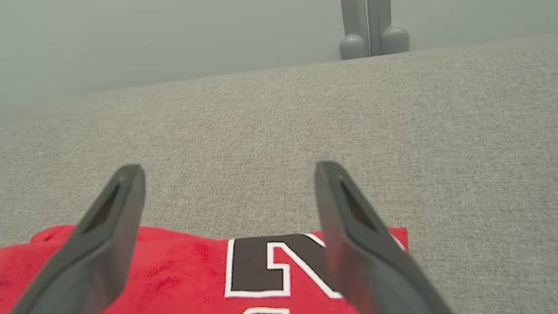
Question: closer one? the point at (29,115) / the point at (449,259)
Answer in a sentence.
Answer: Between the point at (29,115) and the point at (449,259), the one closer to the camera is the point at (449,259).

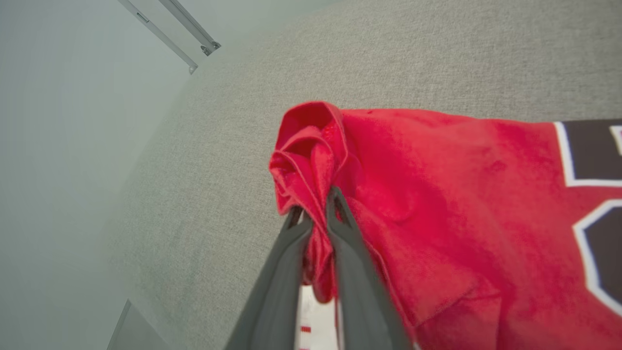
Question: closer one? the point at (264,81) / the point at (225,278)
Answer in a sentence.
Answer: Between the point at (264,81) and the point at (225,278), the one closer to the camera is the point at (225,278).

